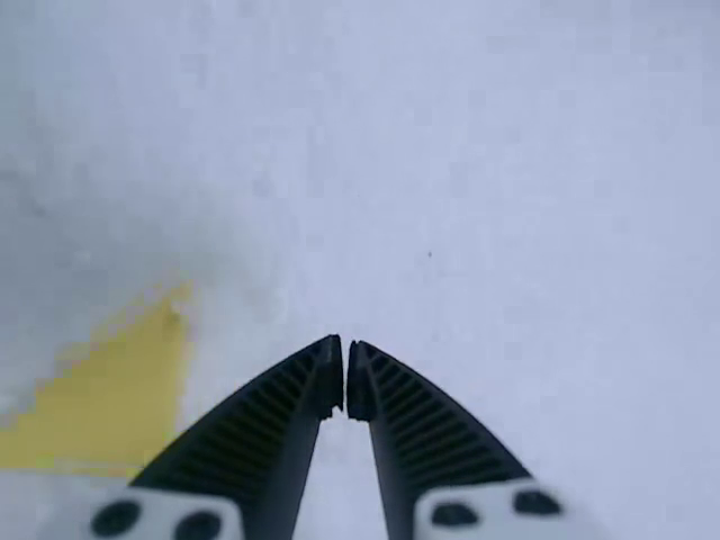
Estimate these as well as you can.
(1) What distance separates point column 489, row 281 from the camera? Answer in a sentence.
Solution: The distance between the lens and point column 489, row 281 is 191 millimeters.
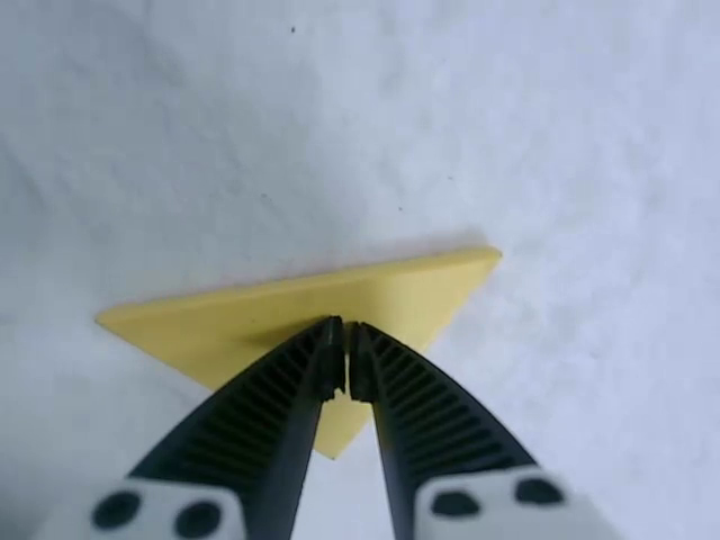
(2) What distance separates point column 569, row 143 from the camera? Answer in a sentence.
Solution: The distance between the lens and point column 569, row 143 is 124 millimeters.
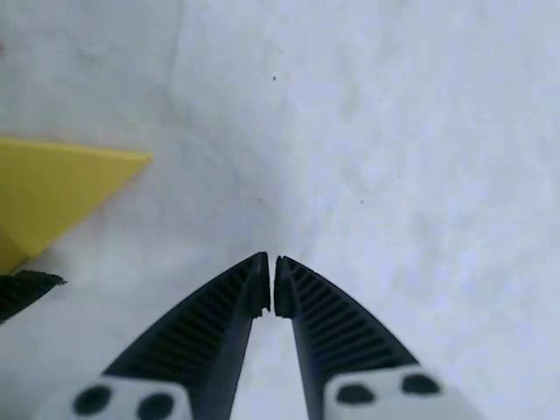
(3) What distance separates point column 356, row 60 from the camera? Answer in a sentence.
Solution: The distance between the lens and point column 356, row 60 is 116 millimeters.
